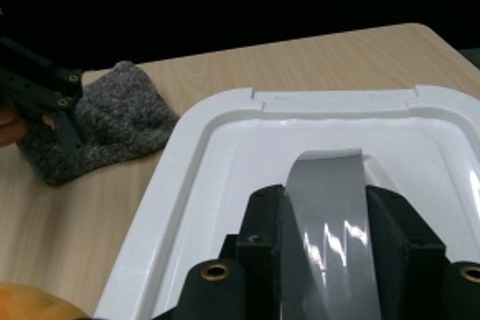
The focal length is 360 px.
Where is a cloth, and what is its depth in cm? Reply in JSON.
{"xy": [124, 116], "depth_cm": 37.5}
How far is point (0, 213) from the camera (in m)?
0.32
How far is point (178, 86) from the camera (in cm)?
45.3
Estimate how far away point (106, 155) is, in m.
0.35
